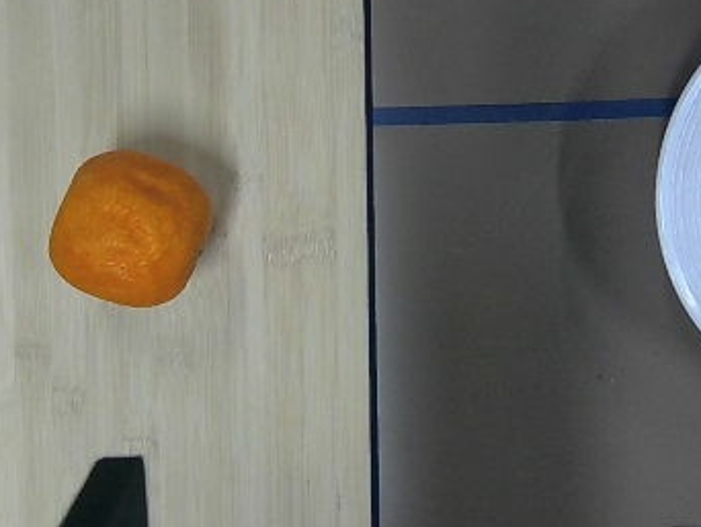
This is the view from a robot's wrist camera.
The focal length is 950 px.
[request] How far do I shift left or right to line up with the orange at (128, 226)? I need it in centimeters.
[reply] left: 11.8
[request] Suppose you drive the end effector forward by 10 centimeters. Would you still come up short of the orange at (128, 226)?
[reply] Yes.
